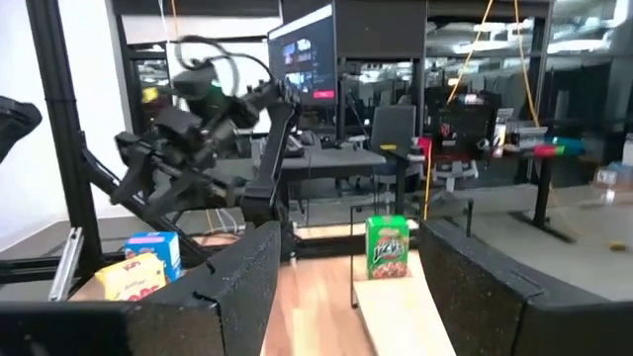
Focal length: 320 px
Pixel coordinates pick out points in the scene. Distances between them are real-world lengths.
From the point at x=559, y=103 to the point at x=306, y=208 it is 3.73 metres.
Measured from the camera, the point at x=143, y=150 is 0.44 metres away.
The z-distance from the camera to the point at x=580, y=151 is 2.88 metres.
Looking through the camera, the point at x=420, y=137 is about 2.68 metres away.
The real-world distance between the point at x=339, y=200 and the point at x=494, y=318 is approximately 3.91 metres.
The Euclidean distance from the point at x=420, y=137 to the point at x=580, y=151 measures 1.53 metres.
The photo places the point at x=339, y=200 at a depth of 3.97 metres.
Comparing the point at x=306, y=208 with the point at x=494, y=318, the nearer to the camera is the point at x=494, y=318.
